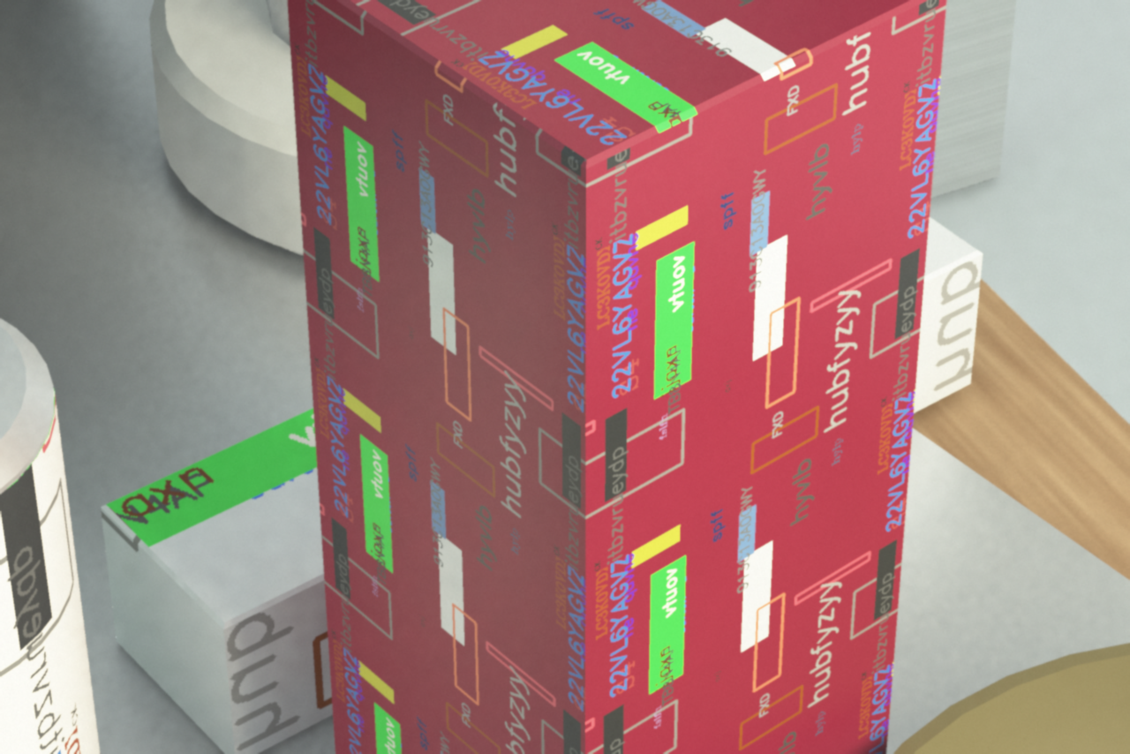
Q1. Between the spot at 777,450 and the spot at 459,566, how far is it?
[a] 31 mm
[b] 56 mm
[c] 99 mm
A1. b

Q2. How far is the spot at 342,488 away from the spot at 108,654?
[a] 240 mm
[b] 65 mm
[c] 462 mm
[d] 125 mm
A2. d

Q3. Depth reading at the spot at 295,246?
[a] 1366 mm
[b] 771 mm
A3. b

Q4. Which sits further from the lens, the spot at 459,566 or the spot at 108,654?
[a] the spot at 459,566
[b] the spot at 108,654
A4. b

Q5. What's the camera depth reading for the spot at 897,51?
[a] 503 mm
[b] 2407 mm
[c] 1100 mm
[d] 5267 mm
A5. a

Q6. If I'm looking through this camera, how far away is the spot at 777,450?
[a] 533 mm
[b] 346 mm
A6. a

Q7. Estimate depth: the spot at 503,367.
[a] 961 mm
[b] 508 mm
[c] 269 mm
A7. b

